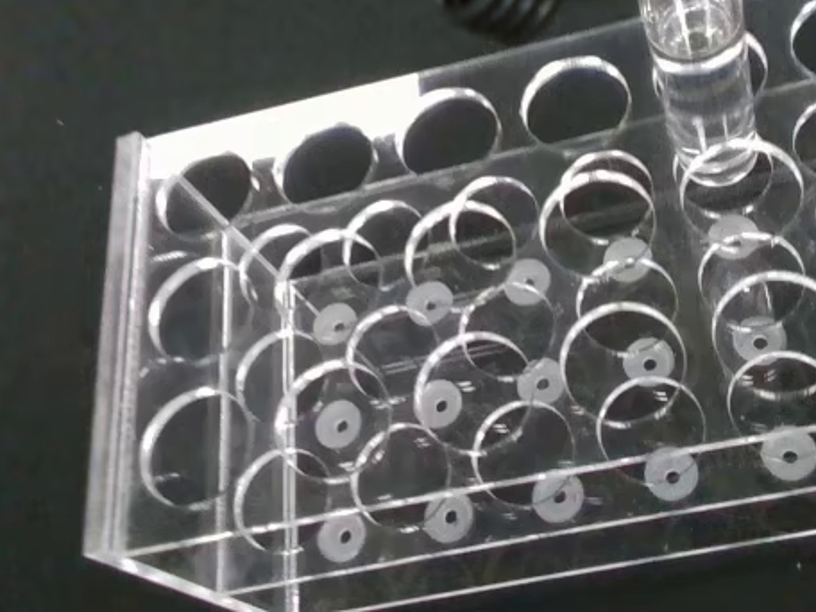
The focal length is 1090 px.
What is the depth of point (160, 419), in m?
0.189
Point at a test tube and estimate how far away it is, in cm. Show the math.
Position in the image: (689, 8)
Edge pixels: (654, 74), (747, 56)
Size in the image = sqrt((747 - 654)^2 + (74 - 56)^2) = 95 px
True size: about 1.6 cm
Distance from the camera = focal length * true size / size in the image = 1090 * 1.6 / 95 = 18.4 cm
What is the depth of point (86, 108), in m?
0.323
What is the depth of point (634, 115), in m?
0.199
